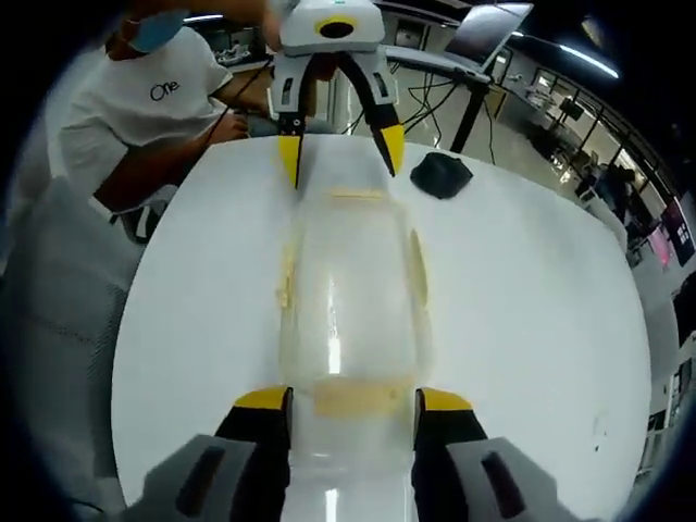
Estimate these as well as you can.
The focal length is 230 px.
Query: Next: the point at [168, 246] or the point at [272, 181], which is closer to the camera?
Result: The point at [168, 246] is nearer.
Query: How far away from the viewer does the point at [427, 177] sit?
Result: Roughly 23.8 centimetres from the viewpoint.
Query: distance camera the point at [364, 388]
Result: It's 14.4 centimetres away.
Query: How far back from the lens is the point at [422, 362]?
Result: Close to 15.7 centimetres.
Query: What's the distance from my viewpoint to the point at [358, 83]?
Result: About 14.8 centimetres from the camera.
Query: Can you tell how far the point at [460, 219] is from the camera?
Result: 23.6 centimetres or so.
